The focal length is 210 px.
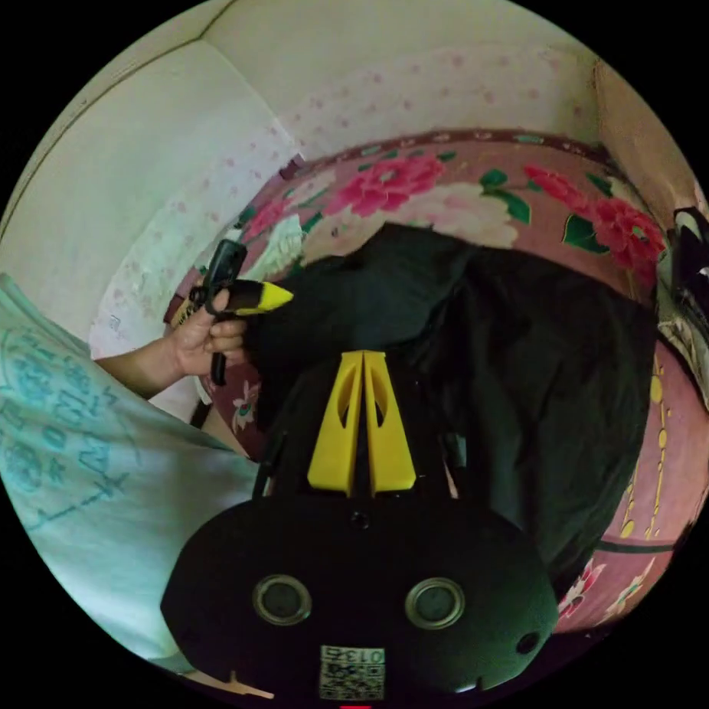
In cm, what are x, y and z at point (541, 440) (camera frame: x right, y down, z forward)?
(26.4, 12.1, 22.0)

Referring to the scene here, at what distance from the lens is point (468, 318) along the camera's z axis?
34.0 cm

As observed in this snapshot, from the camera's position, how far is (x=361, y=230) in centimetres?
63.4

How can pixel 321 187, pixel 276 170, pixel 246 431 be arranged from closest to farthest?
pixel 246 431 < pixel 321 187 < pixel 276 170

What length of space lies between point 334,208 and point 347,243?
0.336 metres

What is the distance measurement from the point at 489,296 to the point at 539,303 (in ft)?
0.302

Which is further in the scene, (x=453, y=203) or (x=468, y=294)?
(x=453, y=203)

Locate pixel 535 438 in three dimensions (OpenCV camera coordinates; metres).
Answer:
(0.256, 0.118, 0.226)

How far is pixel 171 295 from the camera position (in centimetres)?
125.7

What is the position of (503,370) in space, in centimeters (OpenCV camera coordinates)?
(22.7, 2.4, 28.1)

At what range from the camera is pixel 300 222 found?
0.891 meters

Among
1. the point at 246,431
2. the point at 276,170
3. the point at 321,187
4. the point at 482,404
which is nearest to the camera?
the point at 482,404

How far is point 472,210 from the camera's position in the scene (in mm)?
472

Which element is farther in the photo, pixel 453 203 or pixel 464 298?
pixel 453 203

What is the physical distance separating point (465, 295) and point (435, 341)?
106 mm

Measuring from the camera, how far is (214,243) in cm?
134.9

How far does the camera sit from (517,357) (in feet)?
0.895

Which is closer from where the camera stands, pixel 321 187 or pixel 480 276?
pixel 480 276

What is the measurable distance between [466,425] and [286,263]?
769mm

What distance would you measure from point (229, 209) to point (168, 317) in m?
0.966

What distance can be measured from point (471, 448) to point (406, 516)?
288 mm

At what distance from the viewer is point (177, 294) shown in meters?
1.286

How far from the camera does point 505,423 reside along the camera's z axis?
0.255 meters
